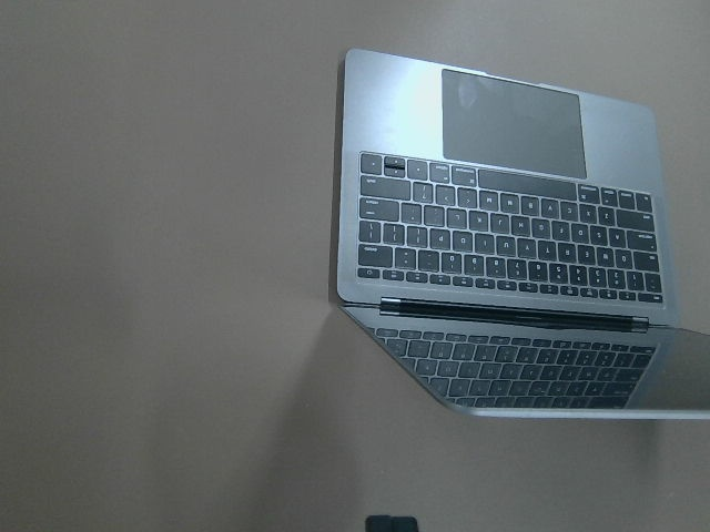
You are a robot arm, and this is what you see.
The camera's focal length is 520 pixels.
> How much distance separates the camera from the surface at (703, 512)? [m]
around 0.42 meters
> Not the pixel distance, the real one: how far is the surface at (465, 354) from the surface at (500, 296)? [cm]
around 16 centimeters
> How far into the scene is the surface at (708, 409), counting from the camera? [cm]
around 20 centimeters
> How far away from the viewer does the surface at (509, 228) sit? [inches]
around 17 inches
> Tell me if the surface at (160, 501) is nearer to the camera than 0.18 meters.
no
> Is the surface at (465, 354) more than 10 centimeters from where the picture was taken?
yes
